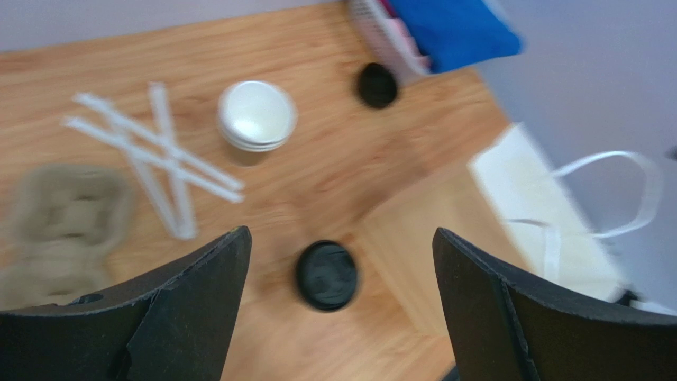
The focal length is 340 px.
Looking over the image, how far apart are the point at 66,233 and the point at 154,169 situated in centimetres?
12.5

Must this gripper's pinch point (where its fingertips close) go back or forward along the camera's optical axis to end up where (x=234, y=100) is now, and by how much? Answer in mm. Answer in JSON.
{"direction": "forward", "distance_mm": 274}

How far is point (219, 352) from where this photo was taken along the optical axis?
4.46 inches

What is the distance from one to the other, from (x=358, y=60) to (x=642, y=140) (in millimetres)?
602

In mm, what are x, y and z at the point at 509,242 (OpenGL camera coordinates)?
(159, -46, -327)

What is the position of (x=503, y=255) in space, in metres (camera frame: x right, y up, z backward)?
(0.158, -0.061, -0.336)

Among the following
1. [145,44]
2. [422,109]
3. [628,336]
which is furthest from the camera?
[422,109]

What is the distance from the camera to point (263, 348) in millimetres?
455

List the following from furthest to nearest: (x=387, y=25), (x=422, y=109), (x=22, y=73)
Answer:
(x=422, y=109), (x=387, y=25), (x=22, y=73)

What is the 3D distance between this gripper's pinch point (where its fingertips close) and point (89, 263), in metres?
0.35

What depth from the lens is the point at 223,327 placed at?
0.384 ft

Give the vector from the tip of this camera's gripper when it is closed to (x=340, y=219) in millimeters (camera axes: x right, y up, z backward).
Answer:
(-3, -24, -414)

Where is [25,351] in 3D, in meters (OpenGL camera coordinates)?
(-0.045, -0.022, -0.048)

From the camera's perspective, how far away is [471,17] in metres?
0.65

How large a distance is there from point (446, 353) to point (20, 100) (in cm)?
70.6

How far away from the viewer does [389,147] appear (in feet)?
2.14

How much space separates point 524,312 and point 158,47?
616 mm

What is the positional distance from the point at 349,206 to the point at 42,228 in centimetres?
40.0

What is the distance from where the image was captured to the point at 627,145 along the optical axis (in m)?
0.72

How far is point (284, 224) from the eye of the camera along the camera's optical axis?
20.53 inches

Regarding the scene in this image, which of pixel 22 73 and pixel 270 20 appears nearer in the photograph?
pixel 22 73

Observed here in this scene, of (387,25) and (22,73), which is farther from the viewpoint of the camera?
(387,25)

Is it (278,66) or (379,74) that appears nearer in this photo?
(278,66)

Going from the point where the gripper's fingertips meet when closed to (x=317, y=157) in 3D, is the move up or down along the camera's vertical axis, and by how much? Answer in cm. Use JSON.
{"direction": "up", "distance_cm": 8.0}

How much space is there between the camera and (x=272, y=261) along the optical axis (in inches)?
19.53

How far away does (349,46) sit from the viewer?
69.5 centimetres

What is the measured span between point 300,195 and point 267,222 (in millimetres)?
70
